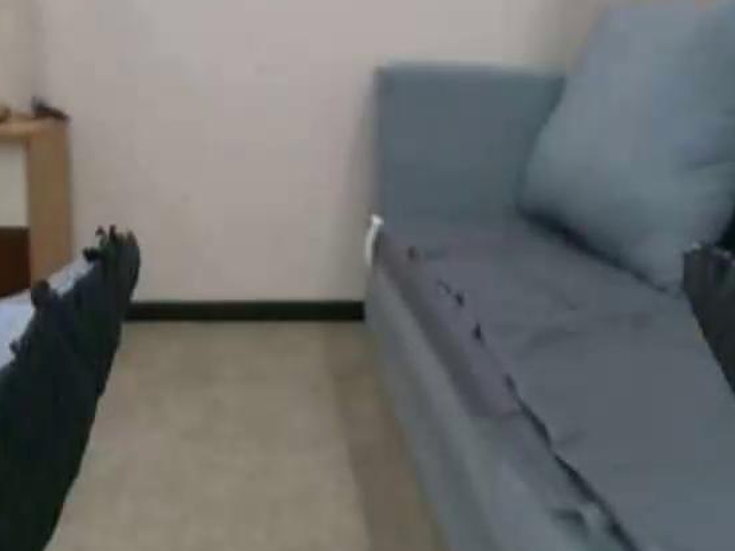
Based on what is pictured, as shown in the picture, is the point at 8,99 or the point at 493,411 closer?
the point at 493,411

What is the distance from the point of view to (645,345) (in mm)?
933

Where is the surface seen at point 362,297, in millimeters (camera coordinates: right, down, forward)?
(-17, 48, 1947)

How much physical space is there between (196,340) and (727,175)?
128.8cm

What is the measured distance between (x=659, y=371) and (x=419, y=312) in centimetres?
40.6

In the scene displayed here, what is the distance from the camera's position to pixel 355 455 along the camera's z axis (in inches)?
52.33

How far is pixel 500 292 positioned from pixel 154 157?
109.6 cm

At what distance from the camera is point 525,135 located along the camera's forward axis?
173.8 cm

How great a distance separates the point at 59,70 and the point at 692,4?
1521mm

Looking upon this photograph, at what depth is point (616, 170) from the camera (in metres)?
1.308

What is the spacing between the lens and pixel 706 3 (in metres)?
1.262

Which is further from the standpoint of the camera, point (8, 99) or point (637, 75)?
point (8, 99)

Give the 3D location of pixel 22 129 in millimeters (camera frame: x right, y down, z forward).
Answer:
(-777, -248, 1436)

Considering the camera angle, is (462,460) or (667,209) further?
(667,209)

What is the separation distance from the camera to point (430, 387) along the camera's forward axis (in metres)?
1.033

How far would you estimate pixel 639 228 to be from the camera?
121.7cm

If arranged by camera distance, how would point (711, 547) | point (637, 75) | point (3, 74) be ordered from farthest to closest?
point (3, 74), point (637, 75), point (711, 547)

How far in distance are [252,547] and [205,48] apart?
108.1 centimetres

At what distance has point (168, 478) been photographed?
1.215 meters

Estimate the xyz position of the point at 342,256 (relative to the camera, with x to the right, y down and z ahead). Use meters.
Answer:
(-0.076, -0.044, 1.914)

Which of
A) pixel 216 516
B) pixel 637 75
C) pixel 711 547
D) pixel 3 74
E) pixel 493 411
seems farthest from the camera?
pixel 3 74

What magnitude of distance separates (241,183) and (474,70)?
0.681 metres

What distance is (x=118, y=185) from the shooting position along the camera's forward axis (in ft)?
5.805
